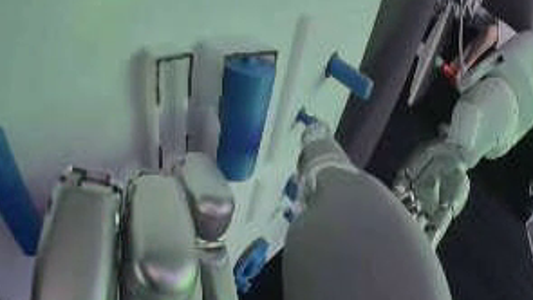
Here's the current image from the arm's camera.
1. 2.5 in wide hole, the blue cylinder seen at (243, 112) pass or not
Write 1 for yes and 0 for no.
1
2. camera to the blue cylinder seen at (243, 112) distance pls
Maybe 5.0 in.
